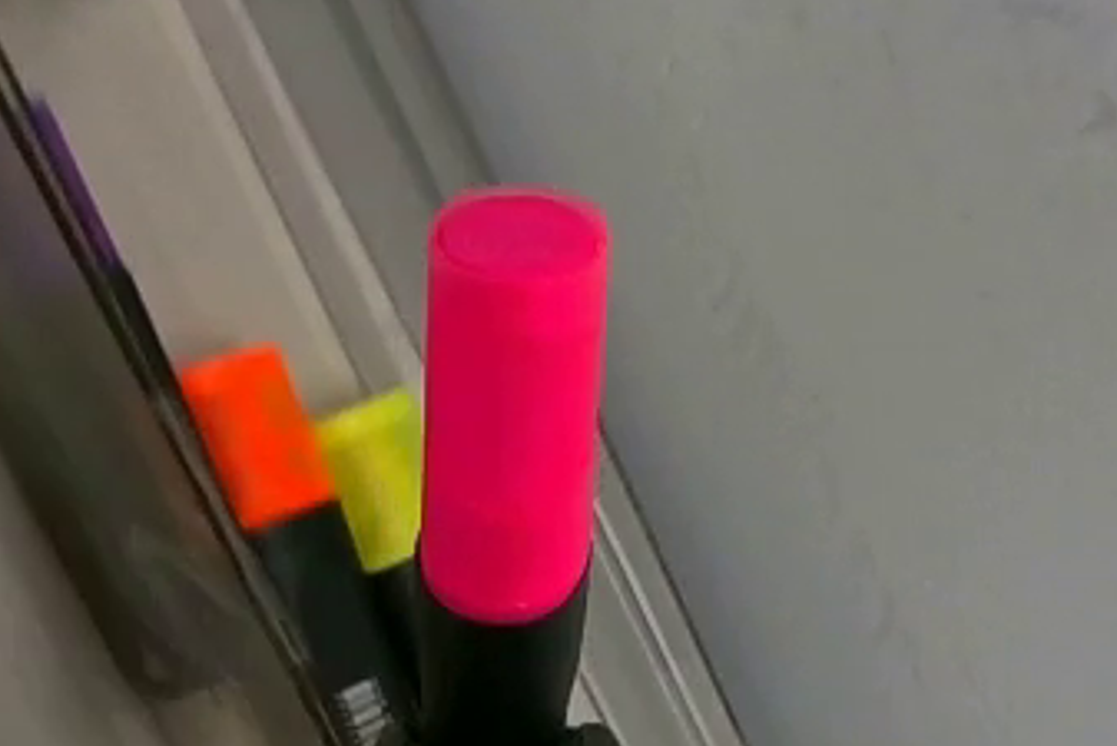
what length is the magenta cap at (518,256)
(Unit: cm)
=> Looks like 3.4 centimeters.
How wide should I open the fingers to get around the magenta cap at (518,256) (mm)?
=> Just about 13 millimeters.
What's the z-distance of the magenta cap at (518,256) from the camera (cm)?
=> The magenta cap at (518,256) sits about 9.3 centimeters away.
